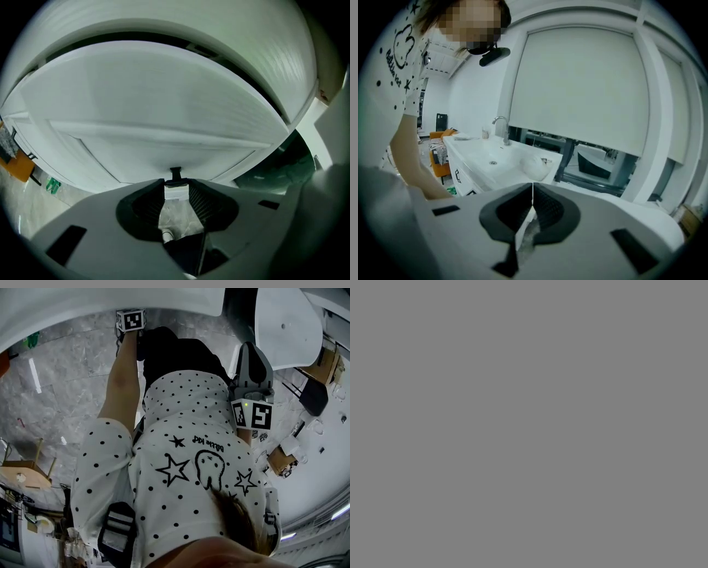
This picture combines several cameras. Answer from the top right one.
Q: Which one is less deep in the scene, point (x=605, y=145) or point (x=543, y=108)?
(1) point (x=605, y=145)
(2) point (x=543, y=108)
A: (1)
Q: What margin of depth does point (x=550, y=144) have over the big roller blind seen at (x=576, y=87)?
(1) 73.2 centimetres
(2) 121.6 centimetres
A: (1)
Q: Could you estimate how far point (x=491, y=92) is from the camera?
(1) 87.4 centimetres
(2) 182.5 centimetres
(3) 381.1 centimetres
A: (1)
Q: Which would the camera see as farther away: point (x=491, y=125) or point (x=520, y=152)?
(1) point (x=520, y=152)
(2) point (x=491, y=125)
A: (2)
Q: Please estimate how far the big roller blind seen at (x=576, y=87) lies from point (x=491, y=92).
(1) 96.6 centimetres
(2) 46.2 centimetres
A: (1)
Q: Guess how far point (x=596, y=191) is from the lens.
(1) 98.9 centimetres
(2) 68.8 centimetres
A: (2)
